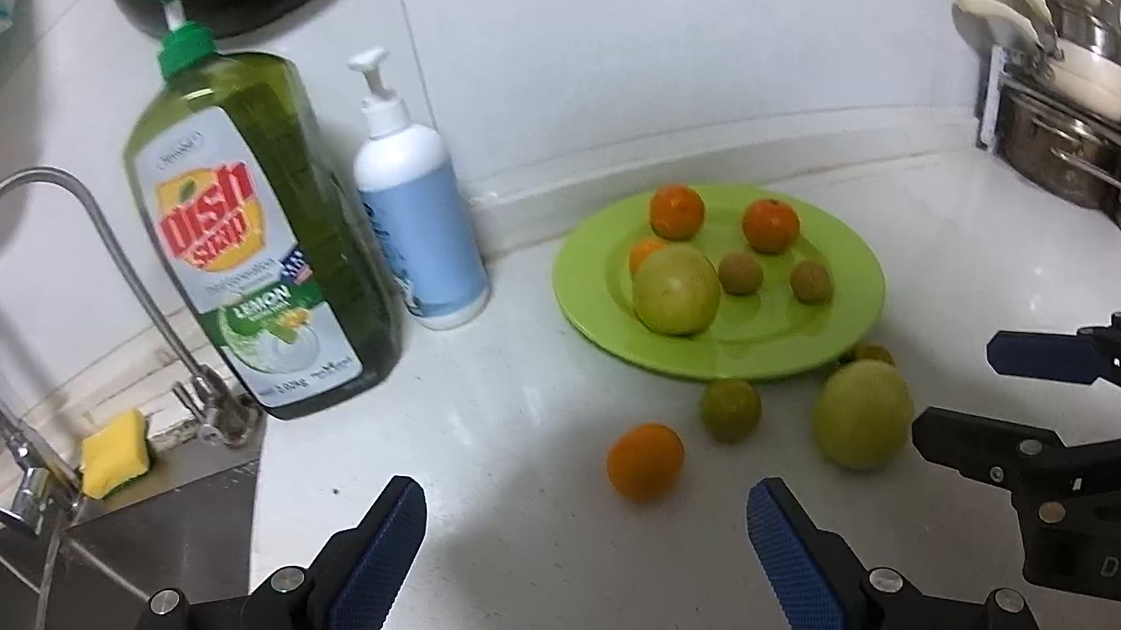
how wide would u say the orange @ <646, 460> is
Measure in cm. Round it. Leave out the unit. 3
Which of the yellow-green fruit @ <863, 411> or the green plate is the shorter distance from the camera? yellow-green fruit
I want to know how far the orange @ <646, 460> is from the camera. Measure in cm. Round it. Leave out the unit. 19
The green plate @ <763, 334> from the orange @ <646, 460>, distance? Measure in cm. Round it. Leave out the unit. 12
